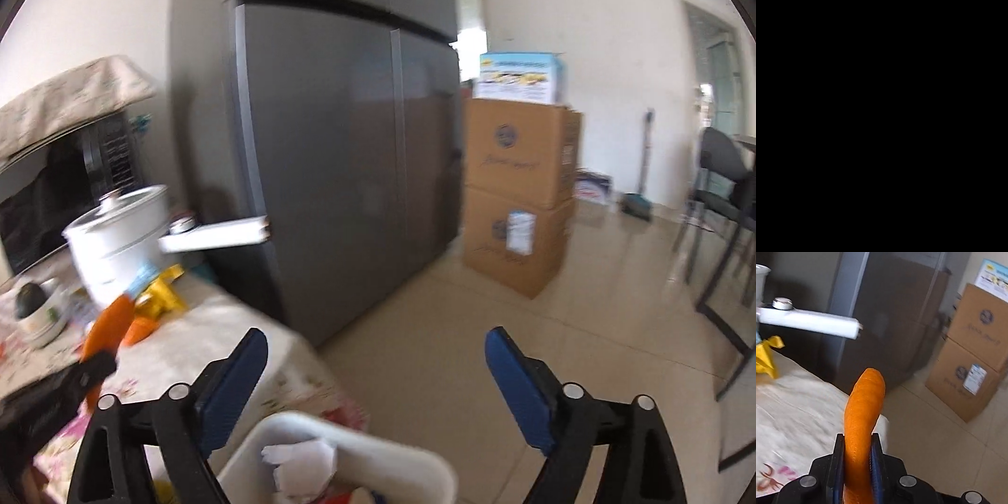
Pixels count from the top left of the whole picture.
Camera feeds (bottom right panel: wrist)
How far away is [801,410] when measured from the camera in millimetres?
300

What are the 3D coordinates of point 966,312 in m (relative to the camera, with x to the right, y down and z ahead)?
(0.411, -0.315, 0.922)

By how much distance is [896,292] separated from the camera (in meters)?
0.54

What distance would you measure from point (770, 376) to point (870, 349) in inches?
12.74

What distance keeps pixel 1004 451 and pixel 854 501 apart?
1084 millimetres

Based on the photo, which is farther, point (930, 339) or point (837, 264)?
point (930, 339)

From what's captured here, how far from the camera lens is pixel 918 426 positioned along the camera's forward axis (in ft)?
2.80

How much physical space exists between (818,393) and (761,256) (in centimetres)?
60.4

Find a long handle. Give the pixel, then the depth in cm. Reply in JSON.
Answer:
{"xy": [816, 322], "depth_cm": 38.0}

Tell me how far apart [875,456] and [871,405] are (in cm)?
3.3

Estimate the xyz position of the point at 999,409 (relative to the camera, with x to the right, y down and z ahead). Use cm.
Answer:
(81.1, 19.7, 127.5)

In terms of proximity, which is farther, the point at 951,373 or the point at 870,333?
the point at 951,373

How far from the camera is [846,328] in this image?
0.40m

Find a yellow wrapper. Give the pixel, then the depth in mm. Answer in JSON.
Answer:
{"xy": [758, 360], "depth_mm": 294}

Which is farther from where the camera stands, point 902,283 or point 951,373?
point 951,373

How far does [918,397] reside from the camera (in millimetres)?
1030

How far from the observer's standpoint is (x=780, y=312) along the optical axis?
349 millimetres

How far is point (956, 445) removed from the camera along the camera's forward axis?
0.83 metres

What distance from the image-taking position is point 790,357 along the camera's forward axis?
0.60m
